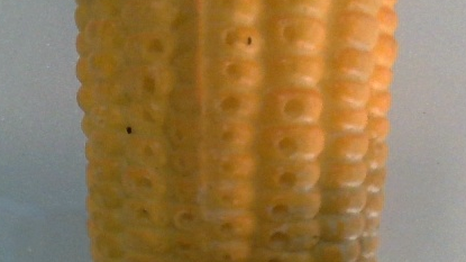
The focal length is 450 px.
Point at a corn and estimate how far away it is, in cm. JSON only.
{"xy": [238, 48], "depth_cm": 5.7}
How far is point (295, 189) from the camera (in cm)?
6.1
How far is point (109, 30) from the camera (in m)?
0.06
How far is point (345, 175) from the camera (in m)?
0.06
